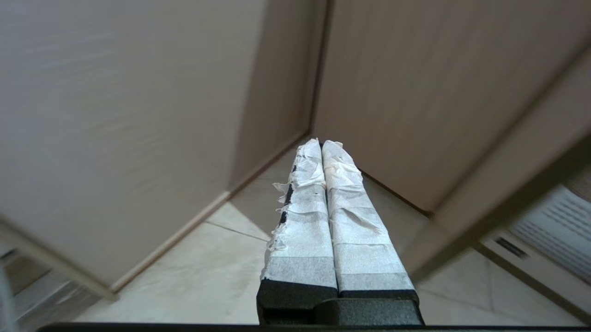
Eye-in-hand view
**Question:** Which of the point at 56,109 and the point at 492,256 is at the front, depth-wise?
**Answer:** The point at 56,109

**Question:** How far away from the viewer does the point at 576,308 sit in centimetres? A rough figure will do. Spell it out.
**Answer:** Seventy-four centimetres

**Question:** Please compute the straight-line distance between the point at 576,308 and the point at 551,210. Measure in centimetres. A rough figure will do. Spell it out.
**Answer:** Twenty-nine centimetres

